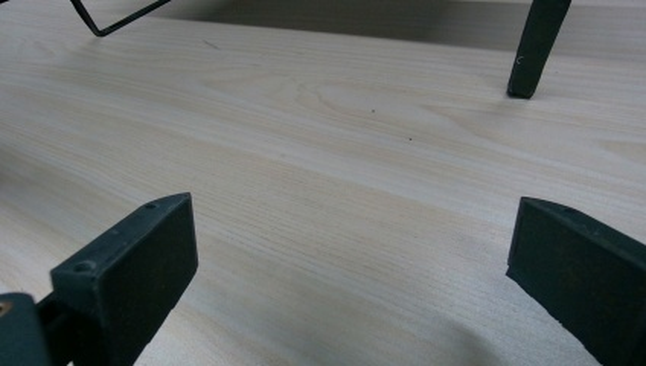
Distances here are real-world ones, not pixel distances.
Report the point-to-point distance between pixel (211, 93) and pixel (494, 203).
about 24.3 centimetres
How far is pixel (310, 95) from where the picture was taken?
about 27.5 centimetres
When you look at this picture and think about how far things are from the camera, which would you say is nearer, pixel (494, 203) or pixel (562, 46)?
pixel (494, 203)
